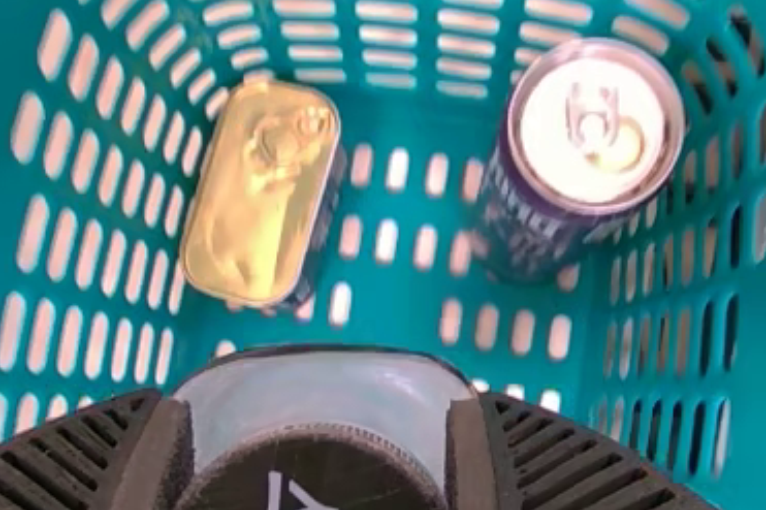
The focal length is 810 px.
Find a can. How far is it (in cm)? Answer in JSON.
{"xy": [589, 143], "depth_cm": 25.0}
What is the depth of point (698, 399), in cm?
26.8
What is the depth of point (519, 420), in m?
0.12
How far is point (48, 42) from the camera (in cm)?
26.1
